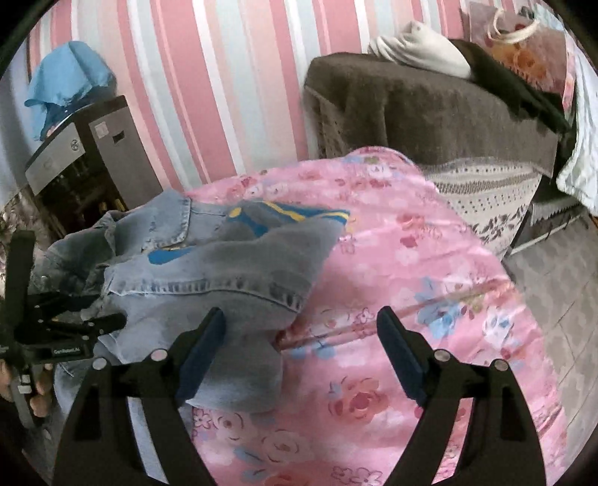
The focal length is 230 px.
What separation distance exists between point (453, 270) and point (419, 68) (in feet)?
1.748

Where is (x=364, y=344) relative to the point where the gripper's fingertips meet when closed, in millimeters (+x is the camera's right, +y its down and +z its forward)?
(47, 35, 23)

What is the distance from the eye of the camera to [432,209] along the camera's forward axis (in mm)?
248

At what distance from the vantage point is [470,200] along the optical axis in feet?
1.517

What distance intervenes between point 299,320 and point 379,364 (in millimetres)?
71

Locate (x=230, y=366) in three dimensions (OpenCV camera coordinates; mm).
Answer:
(-41, 71, 118)

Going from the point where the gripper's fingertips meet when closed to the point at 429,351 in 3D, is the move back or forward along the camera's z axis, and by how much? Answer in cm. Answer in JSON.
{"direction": "back", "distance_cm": 5.8}

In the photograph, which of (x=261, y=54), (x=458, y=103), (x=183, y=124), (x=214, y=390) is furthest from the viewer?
(x=183, y=124)

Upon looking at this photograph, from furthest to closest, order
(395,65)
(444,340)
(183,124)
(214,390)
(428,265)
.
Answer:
(183,124) > (395,65) > (428,265) > (444,340) > (214,390)

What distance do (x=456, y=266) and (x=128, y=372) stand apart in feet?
0.822

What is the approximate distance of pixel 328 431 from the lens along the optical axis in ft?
0.354

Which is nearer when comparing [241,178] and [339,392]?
[339,392]

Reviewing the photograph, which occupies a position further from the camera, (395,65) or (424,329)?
(395,65)

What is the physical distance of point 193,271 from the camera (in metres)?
0.157

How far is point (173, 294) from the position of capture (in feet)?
0.508

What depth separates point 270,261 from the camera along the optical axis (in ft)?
0.482

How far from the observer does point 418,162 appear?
14.45 inches

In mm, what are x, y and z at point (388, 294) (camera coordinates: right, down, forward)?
(75, 41, 181)

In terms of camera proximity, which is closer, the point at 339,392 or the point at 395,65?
the point at 339,392

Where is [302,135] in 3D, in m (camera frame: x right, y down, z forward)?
(0.011, -0.406, 0.780)

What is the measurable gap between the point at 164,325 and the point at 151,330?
0.046ft

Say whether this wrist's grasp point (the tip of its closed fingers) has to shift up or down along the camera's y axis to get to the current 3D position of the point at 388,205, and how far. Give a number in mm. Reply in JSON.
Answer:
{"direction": "up", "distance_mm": 87}

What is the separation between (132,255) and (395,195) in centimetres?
37.3

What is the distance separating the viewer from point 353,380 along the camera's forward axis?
0.133 metres

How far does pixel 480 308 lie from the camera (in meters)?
0.146

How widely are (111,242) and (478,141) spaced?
2.289 feet

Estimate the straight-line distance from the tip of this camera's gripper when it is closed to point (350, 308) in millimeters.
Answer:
65
